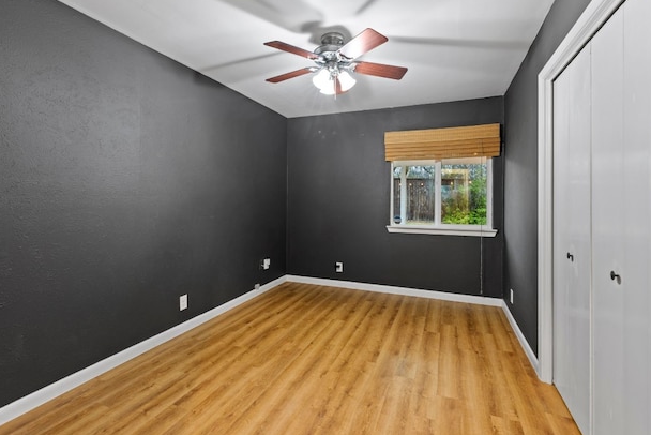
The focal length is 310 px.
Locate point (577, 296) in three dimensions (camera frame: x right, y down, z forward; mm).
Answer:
(1375, 428, 1713)

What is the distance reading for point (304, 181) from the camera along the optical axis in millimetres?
4595

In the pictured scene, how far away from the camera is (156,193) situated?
8.61 ft

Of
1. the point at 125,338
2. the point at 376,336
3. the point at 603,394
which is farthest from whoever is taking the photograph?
the point at 376,336

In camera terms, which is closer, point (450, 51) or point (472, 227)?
point (450, 51)

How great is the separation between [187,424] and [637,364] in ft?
6.81

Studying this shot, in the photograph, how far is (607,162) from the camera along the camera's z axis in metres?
1.37

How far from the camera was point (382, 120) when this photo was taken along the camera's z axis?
163 inches

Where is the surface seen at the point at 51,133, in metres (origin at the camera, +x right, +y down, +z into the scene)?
(-1.70, -0.52, 1.89)

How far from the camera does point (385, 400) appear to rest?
196 centimetres

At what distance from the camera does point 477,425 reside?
5.70 ft

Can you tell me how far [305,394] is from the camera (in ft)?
6.55

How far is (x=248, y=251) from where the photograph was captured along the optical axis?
12.6 feet

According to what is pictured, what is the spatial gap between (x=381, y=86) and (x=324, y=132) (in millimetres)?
1298

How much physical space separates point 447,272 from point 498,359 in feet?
4.99

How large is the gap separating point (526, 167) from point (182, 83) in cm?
313

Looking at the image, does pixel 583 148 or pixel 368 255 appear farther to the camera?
pixel 368 255

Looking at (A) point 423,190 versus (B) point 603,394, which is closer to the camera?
(B) point 603,394

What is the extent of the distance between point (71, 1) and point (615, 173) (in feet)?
10.2

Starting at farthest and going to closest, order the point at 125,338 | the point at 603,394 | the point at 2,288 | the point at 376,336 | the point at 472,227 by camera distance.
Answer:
the point at 472,227 > the point at 376,336 > the point at 125,338 > the point at 2,288 > the point at 603,394

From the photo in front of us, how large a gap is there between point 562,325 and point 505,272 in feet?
5.34

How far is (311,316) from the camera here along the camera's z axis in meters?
3.32

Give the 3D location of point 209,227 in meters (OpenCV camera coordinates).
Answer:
(-1.22, 0.10, 3.21)
